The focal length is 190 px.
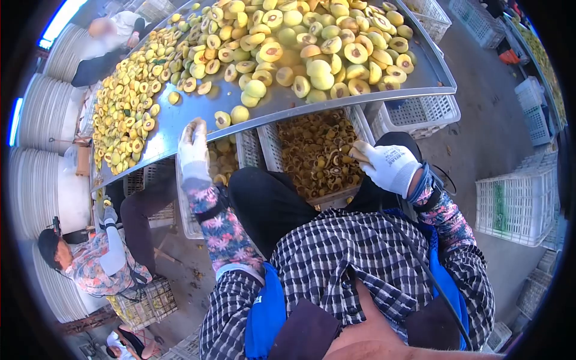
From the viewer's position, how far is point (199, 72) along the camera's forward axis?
0.533 m

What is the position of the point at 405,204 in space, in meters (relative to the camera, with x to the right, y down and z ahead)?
(0.283, 0.078, 0.389)

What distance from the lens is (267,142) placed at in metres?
0.635

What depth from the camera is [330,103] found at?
41.0 cm

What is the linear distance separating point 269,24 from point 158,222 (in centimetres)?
120.3

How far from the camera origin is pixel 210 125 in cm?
53.8

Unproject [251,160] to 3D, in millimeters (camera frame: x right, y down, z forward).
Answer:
(-160, -48, 729)

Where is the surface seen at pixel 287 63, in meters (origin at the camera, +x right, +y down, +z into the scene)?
(-0.009, -0.318, 0.472)

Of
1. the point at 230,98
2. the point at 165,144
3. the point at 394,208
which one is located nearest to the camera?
the point at 394,208

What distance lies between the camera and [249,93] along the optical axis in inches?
18.49

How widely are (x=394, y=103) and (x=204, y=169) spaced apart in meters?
0.840

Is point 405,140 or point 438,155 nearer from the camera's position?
point 405,140

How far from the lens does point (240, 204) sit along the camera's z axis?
1.471ft

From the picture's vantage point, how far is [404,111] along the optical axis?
2.395 ft

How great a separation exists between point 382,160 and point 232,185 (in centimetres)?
35.1

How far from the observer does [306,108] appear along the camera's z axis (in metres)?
0.428

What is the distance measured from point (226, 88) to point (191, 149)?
0.325 metres

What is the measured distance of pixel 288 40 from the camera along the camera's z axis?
0.438 meters

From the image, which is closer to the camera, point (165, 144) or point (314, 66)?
point (314, 66)

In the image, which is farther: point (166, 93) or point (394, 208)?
point (166, 93)

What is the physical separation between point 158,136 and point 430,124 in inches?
41.55

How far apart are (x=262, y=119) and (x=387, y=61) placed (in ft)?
1.234

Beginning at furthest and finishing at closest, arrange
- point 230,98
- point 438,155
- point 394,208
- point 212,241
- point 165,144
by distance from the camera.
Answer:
point 438,155 > point 165,144 > point 230,98 > point 394,208 > point 212,241
